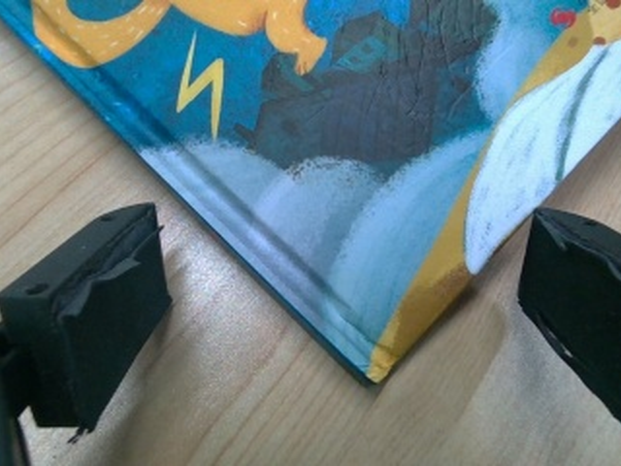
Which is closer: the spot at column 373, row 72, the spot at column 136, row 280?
the spot at column 136, row 280
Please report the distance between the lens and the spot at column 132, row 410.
roughly 0.091m
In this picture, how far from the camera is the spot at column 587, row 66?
roughly 0.113m
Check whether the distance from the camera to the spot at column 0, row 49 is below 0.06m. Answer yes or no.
no
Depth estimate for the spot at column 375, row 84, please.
roughly 0.106m
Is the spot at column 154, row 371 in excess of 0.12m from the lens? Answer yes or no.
no
